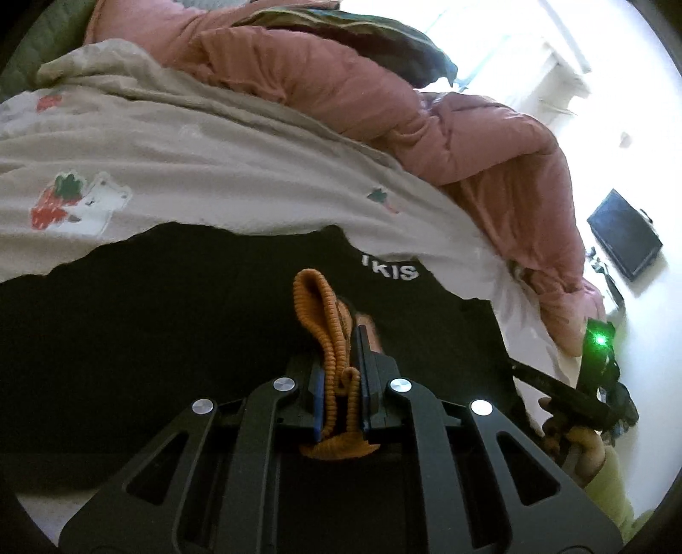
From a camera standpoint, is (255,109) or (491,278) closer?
(255,109)

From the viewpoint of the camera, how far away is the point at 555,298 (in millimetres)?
570

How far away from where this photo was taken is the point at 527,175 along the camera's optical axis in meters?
0.488

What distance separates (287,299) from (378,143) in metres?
0.426

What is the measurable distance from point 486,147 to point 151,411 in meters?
0.659

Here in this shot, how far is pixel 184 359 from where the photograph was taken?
0.394 ft

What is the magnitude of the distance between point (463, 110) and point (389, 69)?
0.197 metres

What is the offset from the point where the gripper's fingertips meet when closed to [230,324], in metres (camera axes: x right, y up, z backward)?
(-0.068, 0.004, -0.022)

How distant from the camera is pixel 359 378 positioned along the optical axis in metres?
0.088

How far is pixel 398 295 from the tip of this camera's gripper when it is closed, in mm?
158

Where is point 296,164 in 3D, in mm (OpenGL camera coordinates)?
(-61, 153, -344)

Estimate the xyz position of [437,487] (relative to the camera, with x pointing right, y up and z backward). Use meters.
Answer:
(0.021, -0.046, -0.040)

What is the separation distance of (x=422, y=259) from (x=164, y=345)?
13.25 inches

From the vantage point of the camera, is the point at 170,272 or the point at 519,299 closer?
the point at 170,272

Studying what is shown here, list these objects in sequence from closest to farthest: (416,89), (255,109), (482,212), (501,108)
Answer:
(255,109) < (501,108) < (416,89) < (482,212)

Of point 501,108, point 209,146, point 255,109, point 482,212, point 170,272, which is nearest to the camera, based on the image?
point 170,272

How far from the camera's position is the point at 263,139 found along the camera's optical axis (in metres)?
0.337

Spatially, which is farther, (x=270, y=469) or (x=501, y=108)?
(x=501, y=108)

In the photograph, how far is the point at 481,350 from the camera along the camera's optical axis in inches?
11.96

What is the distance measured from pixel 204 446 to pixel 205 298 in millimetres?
116

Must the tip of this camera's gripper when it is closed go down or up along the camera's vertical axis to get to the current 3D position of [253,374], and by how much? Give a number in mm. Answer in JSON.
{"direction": "down", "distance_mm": 24}

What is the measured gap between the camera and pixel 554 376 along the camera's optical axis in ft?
1.410

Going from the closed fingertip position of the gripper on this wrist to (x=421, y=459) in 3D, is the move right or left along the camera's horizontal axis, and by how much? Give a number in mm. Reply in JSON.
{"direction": "right", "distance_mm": 19}

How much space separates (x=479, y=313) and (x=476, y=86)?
349.1cm

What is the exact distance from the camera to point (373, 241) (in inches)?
12.82

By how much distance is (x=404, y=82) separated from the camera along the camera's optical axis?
0.459 meters

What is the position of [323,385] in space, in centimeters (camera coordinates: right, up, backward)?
(-0.6, -3.8, -8.5)
